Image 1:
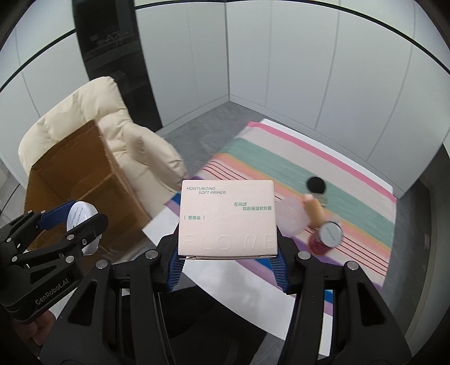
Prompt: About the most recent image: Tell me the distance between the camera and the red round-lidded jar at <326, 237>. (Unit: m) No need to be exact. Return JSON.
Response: {"result_m": 0.27}

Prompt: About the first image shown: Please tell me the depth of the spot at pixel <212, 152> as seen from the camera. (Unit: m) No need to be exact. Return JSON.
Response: {"result_m": 1.17}

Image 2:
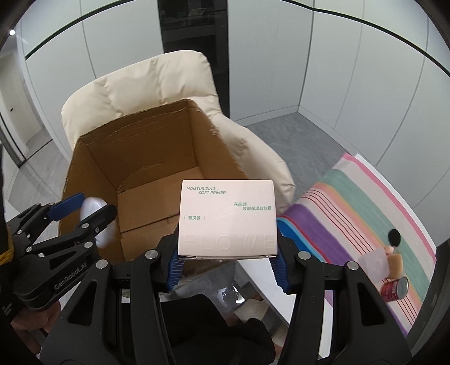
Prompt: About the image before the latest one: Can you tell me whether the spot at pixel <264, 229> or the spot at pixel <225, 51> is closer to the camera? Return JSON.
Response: {"result": "spot at pixel <264, 229>"}

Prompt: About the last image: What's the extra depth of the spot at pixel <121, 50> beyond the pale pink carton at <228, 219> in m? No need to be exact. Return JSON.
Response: {"result_m": 0.47}

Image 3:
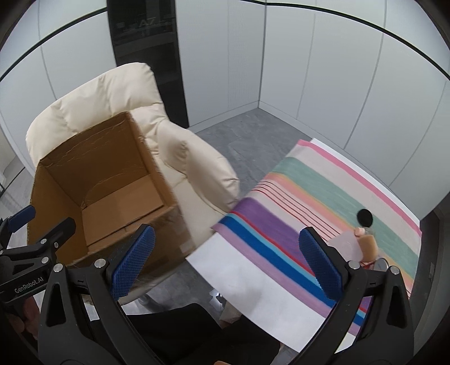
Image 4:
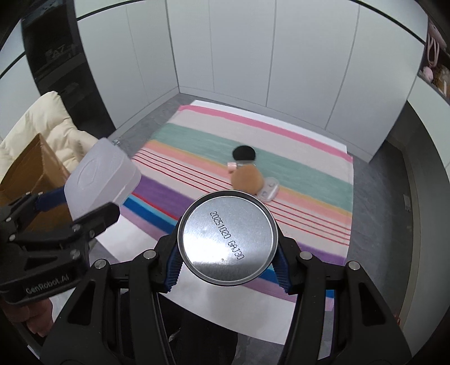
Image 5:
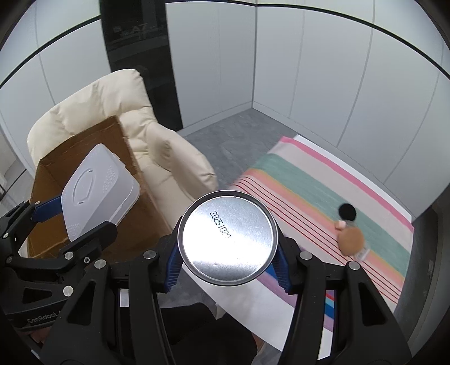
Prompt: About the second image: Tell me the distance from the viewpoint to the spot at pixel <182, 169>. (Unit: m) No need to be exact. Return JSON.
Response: {"result_m": 0.49}

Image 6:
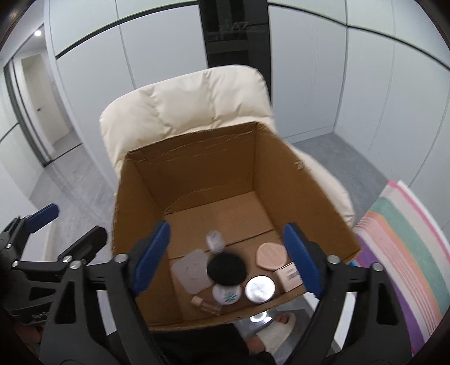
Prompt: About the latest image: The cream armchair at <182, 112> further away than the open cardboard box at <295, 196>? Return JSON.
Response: {"result": true}

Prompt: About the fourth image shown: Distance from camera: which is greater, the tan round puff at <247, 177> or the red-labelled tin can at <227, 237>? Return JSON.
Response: {"result": "tan round puff"}

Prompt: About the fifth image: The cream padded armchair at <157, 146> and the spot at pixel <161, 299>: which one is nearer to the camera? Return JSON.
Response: {"result": "cream padded armchair at <157, 146>"}

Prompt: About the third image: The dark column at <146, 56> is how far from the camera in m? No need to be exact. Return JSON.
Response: {"result_m": 0.70}

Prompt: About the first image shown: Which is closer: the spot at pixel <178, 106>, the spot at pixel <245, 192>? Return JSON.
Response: {"result": "spot at pixel <245, 192>"}

